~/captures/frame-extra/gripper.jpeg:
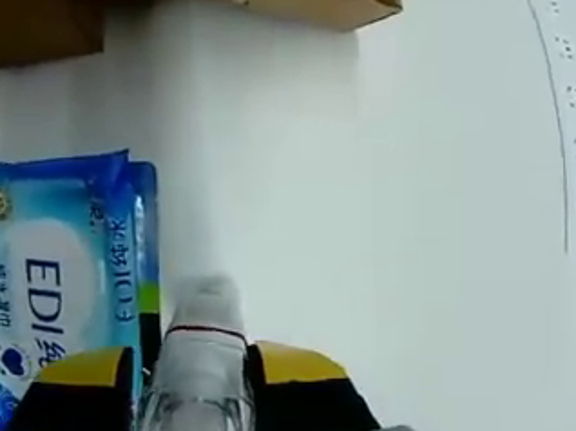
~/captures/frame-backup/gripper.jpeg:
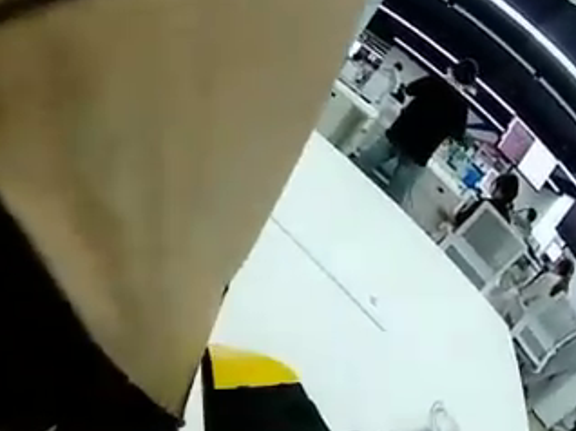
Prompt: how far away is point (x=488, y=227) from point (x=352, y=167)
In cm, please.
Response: approx. 171.2 centimetres

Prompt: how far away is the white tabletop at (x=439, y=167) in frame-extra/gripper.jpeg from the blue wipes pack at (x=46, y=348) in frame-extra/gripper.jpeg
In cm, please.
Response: approx. 23.6 centimetres

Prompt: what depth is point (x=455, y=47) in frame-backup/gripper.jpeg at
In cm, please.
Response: approx. 537.4 centimetres

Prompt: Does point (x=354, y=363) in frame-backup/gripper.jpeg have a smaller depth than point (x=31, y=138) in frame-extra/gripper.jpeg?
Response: no

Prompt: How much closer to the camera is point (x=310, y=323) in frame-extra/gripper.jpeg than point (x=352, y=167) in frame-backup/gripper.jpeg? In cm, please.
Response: 81.0 centimetres

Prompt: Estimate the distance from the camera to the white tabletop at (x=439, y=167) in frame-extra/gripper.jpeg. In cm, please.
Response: approx. 22.0 centimetres

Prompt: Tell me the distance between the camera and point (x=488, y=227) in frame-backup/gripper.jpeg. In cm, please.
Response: approx. 226.4 centimetres

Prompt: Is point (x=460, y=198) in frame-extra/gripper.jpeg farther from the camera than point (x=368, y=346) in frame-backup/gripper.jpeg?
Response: no

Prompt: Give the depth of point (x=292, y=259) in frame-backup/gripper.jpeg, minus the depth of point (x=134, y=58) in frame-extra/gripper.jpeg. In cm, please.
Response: 26.9 centimetres

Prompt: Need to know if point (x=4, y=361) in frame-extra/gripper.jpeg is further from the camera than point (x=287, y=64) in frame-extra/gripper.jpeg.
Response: no

